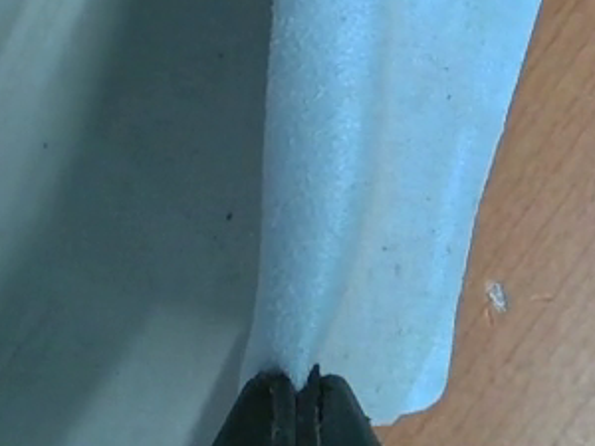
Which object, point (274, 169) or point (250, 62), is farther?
point (250, 62)

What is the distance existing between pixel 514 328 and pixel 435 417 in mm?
23

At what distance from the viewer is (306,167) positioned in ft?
0.313

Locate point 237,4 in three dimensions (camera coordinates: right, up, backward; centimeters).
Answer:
(-1.1, 4.1, -14.3)

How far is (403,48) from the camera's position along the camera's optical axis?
127 mm

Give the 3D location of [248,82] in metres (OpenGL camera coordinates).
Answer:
(-0.009, 0.026, -0.144)

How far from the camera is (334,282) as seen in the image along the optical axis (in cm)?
9.8

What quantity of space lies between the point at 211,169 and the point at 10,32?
4.3 centimetres

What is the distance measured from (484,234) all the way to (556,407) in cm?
3.5

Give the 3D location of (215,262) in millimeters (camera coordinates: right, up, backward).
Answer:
(-15, -7, -146)

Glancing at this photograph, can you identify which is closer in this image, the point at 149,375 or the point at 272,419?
the point at 272,419

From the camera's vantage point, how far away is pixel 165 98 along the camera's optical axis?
14.4cm

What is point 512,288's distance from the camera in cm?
15.0

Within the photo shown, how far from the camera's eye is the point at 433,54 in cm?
13.1

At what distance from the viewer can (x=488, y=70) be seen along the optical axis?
138 mm

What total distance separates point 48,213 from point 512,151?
3.48 inches

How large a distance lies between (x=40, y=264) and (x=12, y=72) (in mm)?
36

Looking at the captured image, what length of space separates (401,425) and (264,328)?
0.067 m

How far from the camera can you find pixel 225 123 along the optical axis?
0.475 feet

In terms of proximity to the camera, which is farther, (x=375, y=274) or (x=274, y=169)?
(x=375, y=274)

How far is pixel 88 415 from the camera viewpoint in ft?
0.485
